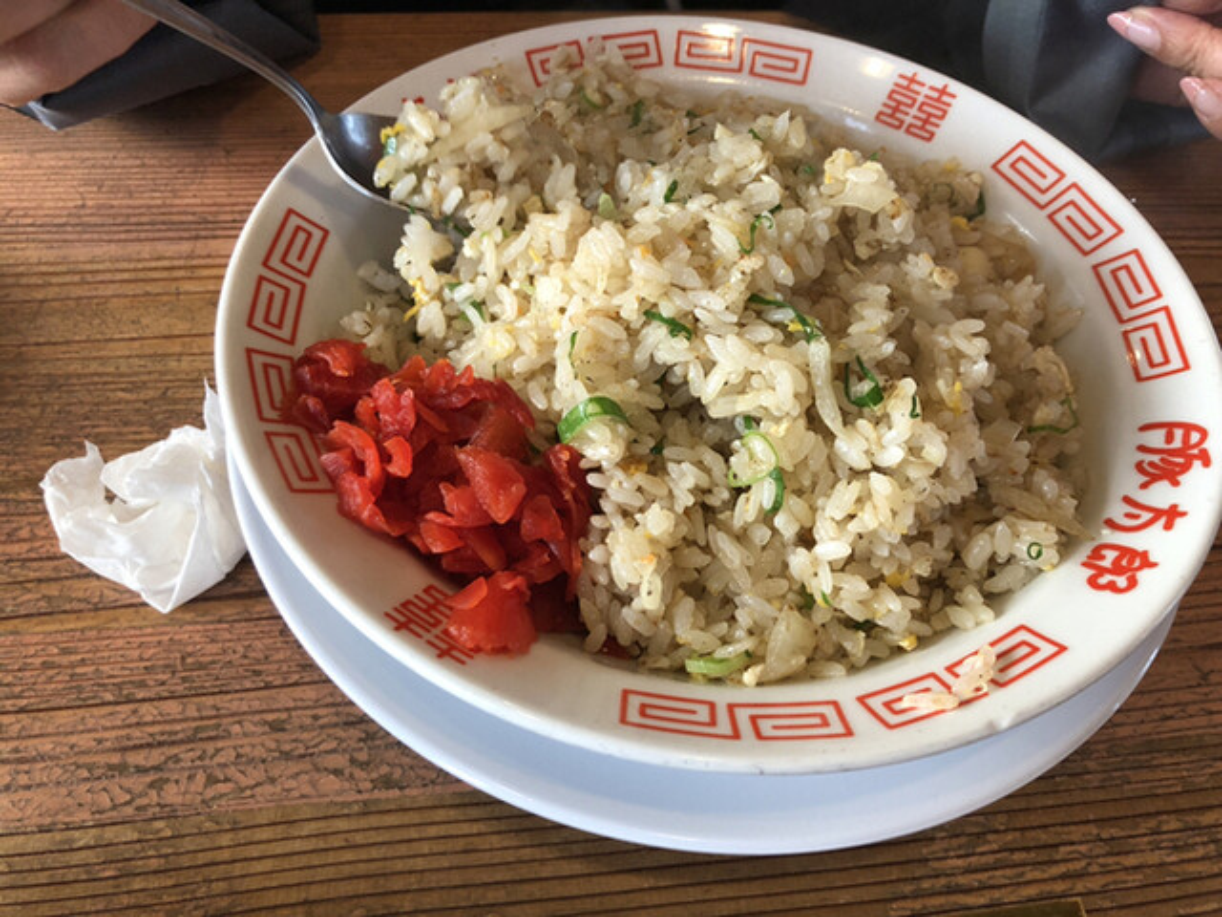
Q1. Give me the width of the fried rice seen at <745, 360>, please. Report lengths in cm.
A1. About 18.7 cm across.

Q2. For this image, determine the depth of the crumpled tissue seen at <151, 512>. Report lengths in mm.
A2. Somewhere near 315 mm.

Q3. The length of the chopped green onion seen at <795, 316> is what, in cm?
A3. Approximately 1.9 cm.

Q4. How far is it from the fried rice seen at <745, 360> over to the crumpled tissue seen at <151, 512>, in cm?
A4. Roughly 16.0 cm.

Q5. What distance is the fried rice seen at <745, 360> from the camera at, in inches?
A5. It's about 10.7 in away.

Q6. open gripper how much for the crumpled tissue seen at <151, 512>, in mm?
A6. Around 47 mm, I'd say.

